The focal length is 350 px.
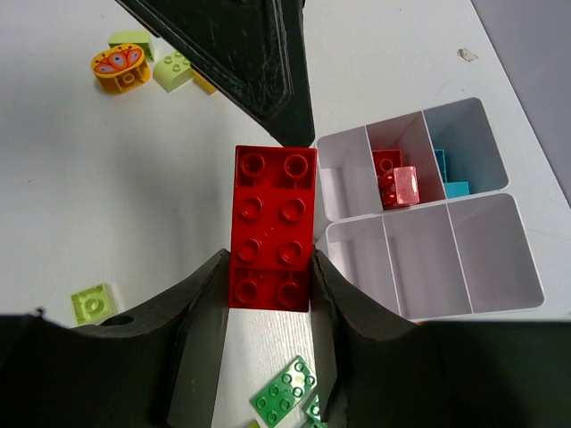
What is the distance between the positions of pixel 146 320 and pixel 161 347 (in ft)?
0.04

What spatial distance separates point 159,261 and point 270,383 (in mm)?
169

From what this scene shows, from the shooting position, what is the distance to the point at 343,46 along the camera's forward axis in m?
0.50

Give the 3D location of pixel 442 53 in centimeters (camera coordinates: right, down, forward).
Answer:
(23.5, -24.9, 51.8)

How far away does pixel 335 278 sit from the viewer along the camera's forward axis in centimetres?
10.9

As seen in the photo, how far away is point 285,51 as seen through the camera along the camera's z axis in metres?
0.10

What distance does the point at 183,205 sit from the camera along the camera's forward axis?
1.293 ft

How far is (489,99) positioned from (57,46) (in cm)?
59.2

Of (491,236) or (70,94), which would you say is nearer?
(491,236)

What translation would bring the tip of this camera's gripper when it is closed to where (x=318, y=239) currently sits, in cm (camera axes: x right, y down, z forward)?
(4.2, 0.5, 22.4)

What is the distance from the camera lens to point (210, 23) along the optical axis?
0.10m

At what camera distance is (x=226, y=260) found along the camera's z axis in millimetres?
131

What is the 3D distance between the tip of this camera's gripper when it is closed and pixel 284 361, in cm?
23.9

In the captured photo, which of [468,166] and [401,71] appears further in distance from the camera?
[401,71]

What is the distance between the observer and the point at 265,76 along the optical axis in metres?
0.10

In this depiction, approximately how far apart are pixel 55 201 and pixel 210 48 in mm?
357

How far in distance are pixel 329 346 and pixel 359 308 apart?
1.2 cm

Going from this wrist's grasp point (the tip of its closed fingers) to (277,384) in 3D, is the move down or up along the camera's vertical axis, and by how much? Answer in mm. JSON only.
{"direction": "down", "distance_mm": 143}

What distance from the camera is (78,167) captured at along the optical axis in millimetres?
394

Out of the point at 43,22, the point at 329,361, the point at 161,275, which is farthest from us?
the point at 43,22

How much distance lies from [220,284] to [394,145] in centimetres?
31.5

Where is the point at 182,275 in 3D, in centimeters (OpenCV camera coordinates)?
(-10.9, 5.9, 36.8)

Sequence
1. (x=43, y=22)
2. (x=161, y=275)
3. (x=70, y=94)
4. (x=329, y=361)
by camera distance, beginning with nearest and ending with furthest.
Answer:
(x=329, y=361) → (x=161, y=275) → (x=70, y=94) → (x=43, y=22)

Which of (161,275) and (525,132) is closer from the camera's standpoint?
(161,275)

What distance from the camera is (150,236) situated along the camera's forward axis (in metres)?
0.38

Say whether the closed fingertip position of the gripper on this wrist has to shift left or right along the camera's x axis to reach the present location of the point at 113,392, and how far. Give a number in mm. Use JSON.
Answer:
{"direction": "left", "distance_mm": 20}

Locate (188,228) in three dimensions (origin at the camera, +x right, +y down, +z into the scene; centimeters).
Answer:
(-10.7, 1.1, 38.6)
